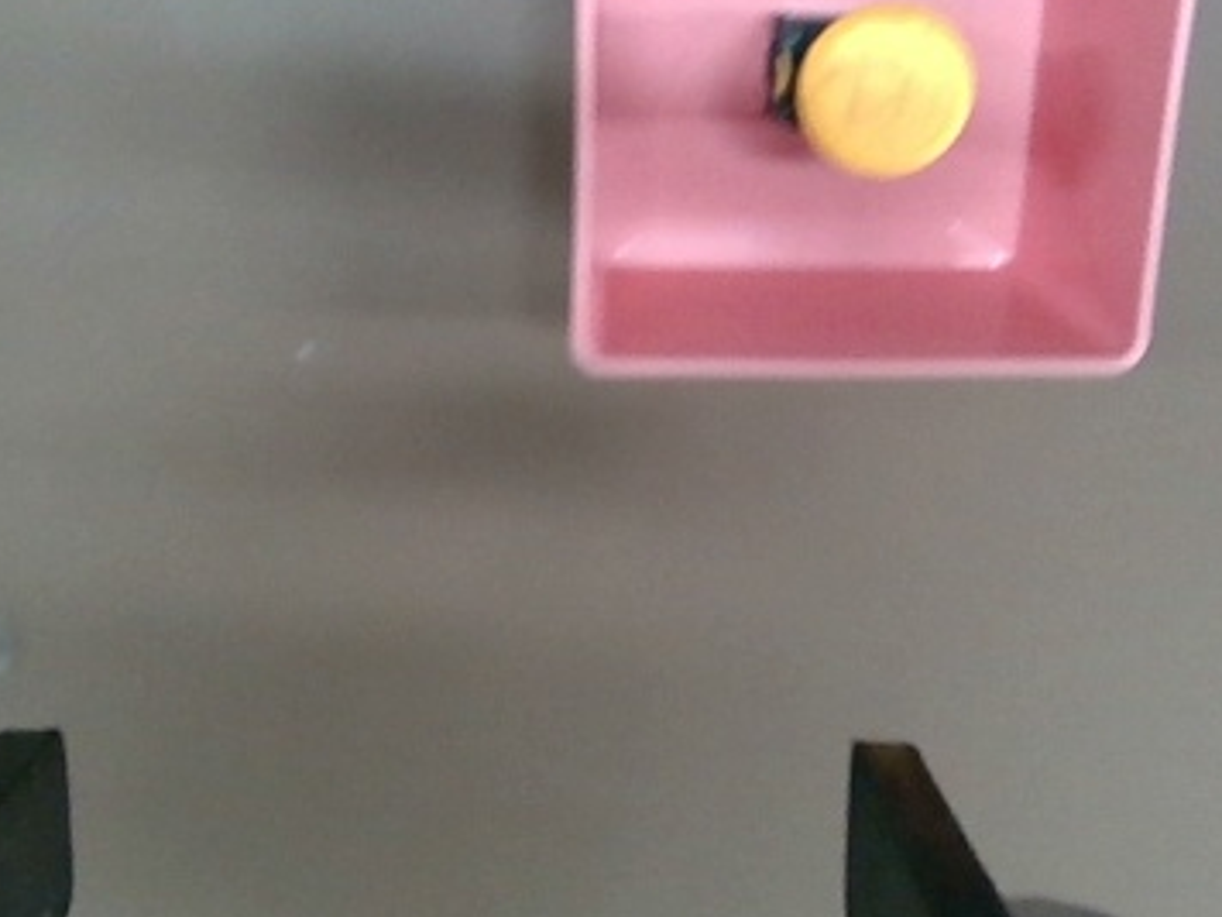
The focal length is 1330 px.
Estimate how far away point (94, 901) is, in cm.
44.7
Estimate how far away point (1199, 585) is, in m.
0.432
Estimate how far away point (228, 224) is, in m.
0.385
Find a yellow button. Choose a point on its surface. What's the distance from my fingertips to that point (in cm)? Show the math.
Where the fingertips would meet: at (470, 774), depth ≈ 16.4 cm
Yellow button: at (887, 77), depth ≈ 29.9 cm
Ahead = object depth − fingertip depth = 29.9 − 16.4 = 13.5 cm
Right of the fingertips ≈ 8.5 cm
Down from the fingertips ≈ -10.8 cm
Distance = √(ahead² + right² + down²) = √(13.5² + 8.5² + (-10.8)²) = 19.3 cm
